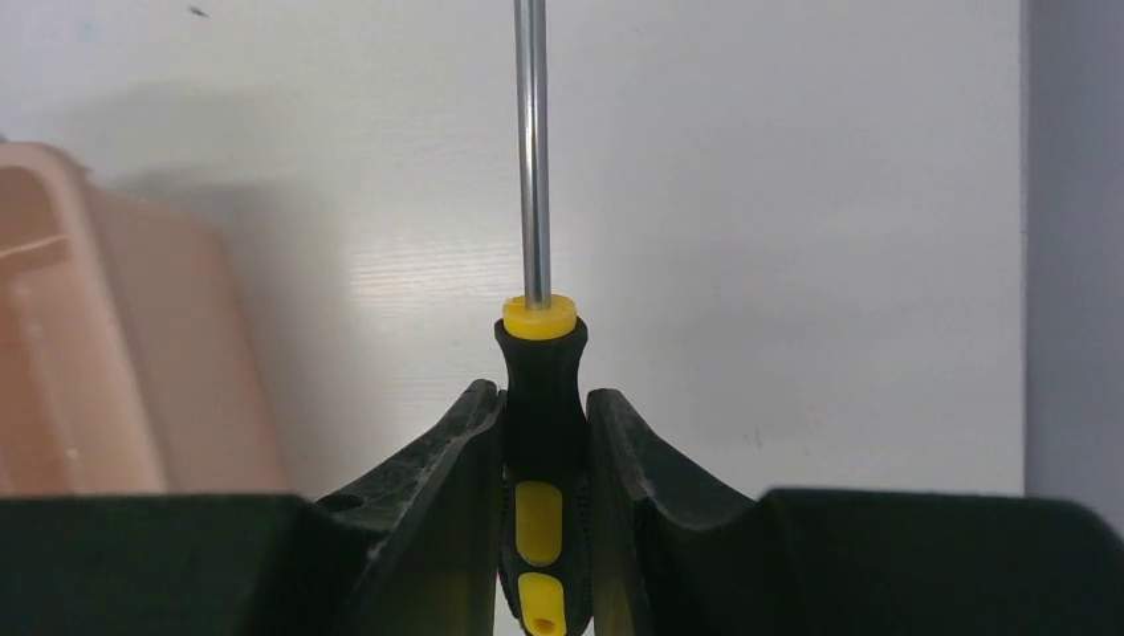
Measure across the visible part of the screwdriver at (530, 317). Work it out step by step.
True span ≈ 1.6 cm
Edges: (502, 318), (578, 317)
Span in pixels = √((578 − 502)² + (318 − 317)²) = 76 px
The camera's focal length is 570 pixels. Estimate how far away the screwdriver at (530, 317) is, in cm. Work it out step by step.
Depth = focal length × true span ÷ span in pixels = 570 × 1.6 ÷ 76 = 12.0 cm
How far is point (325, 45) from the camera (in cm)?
38.7
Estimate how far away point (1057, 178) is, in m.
0.38
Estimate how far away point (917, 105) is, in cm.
38.5
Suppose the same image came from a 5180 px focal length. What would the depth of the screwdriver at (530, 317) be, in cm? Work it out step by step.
Depth = focal length × true span ÷ span in pixels = 5180 × 1.6 ÷ 76 = 109.1 cm
